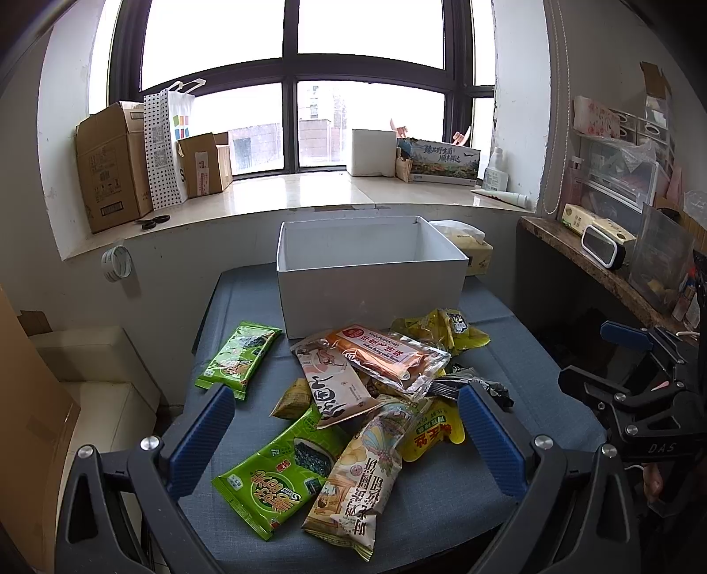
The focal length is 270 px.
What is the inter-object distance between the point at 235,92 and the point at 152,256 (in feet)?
2.489

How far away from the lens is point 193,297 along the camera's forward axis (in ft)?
2.038

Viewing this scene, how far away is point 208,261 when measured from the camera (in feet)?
1.900

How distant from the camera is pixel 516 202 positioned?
0.708 meters

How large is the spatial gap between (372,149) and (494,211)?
0.469 m

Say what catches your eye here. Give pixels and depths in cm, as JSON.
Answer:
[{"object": "small green packet", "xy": [239, 358], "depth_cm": 35.5}, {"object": "orange cake packet", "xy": [389, 358], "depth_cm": 29.8}, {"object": "white box", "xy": [367, 300], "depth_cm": 39.6}, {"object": "pink-and-brown packet", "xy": [336, 389], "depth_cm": 28.6}, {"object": "large green seaweed packet", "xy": [274, 481], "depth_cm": 21.5}, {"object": "long cream packet", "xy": [358, 477], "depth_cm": 20.3}]

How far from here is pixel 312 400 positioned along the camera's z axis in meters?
0.288

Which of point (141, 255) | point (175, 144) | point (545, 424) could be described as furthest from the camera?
point (175, 144)

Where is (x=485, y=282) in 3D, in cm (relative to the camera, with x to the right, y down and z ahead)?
(44.2, -7.7, 79.8)

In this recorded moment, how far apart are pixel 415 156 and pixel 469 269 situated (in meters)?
0.498

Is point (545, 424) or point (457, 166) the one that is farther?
point (457, 166)

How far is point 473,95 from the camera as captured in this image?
2.663 ft

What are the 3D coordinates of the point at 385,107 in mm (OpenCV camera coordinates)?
(159, -846, 923)

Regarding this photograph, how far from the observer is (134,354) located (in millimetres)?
655

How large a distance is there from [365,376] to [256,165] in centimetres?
102.2

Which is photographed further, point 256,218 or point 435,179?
point 435,179

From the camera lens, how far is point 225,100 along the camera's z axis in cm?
76.4

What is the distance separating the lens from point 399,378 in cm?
26.8
